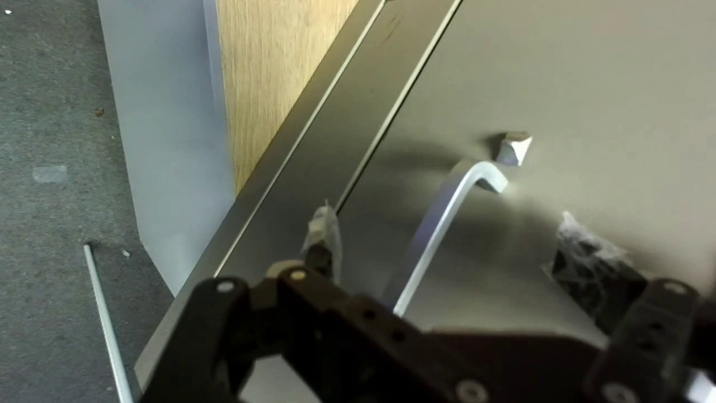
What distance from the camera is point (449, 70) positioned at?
0.818ft

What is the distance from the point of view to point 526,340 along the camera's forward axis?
0.10 meters

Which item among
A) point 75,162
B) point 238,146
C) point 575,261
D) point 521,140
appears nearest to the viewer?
point 575,261

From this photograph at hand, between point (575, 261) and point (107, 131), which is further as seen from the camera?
point (107, 131)

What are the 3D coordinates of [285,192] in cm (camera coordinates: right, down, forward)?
(-5.4, -0.6, 29.1)

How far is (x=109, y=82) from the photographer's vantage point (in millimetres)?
1044

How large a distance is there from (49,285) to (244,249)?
110.8cm

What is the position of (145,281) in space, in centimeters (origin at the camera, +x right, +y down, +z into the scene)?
(-64.6, 24.2, 122.9)

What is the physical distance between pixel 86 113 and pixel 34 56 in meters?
0.15

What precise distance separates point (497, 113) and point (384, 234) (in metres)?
0.09

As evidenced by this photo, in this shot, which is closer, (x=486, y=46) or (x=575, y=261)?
(x=575, y=261)

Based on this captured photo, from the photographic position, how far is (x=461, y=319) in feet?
0.59

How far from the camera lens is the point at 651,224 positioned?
0.505 feet

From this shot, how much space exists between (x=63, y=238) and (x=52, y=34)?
50.4 centimetres

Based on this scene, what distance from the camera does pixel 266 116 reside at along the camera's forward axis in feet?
1.12

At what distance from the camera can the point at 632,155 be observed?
169mm

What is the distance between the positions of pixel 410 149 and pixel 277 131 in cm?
13.8

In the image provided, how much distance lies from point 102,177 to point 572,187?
3.933 feet

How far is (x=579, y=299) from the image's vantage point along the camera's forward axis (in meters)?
0.14

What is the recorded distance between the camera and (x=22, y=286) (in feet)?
3.46

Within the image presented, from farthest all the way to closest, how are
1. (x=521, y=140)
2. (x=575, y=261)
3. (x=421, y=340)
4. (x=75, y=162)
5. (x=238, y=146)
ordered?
(x=75, y=162), (x=238, y=146), (x=521, y=140), (x=575, y=261), (x=421, y=340)

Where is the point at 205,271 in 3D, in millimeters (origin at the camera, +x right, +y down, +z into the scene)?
(-117, 53, 306)
